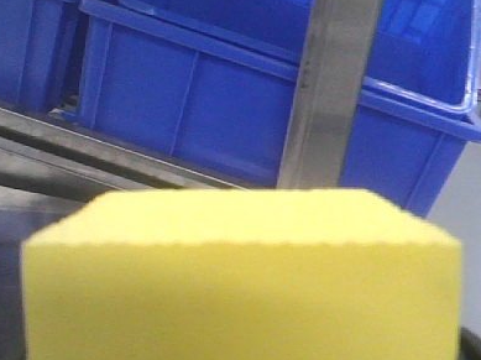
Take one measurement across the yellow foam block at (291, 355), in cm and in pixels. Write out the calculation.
True span ≈ 5.6 cm
Edge pixels: (27, 355), (456, 355)
Span in the image = 456 - 27 = 429 px
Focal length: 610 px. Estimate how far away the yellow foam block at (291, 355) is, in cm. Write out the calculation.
Depth = focal length * true span / span in the image = 610 * 5.6 / 429 = 8.0 cm
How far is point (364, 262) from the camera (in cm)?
7.5
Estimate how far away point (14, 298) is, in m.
0.495
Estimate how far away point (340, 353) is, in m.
0.078
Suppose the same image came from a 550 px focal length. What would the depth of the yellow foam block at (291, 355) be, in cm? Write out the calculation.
Depth = focal length * true span / span in the image = 550 * 5.6 / 429 = 7.2 cm
